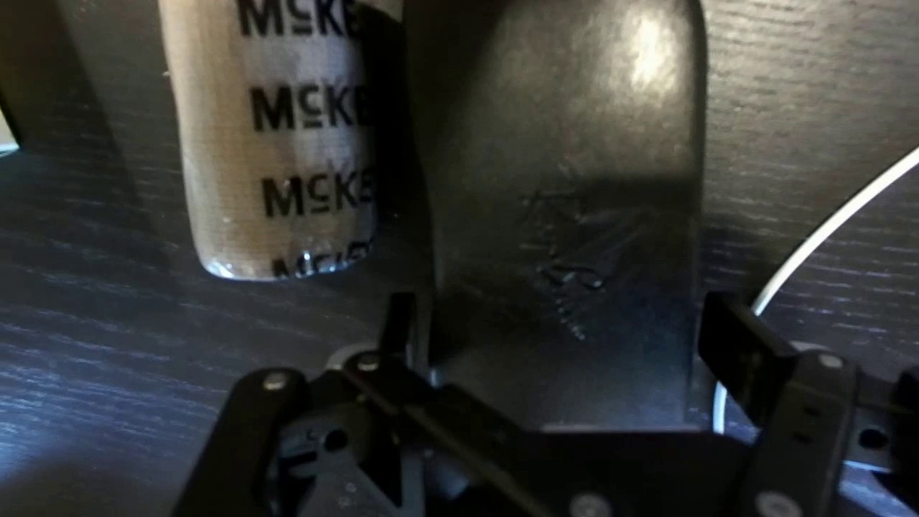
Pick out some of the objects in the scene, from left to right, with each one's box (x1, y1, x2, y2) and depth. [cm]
- beige wrapped roll: [159, 0, 375, 280], 12.1 cm
- white cable: [712, 147, 919, 434], 15.3 cm

